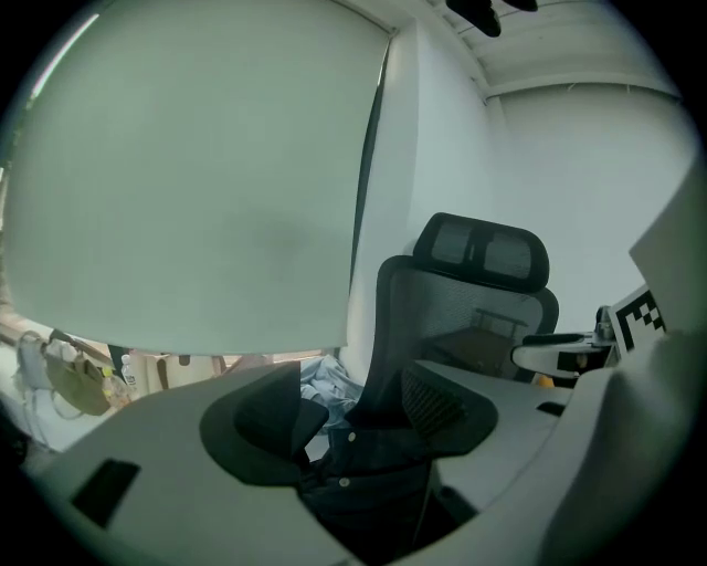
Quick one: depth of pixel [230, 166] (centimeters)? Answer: It's about 37.0 centimeters away.
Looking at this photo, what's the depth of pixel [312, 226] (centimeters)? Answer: 54.7 centimeters, roughly.
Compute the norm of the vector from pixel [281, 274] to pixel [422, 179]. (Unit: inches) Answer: ~22.0 inches
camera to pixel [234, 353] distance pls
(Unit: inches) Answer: Somewhere near 18.0 inches.
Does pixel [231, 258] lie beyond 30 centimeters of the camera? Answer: Yes.
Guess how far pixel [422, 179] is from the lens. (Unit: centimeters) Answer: Estimated at 47.5 centimeters.
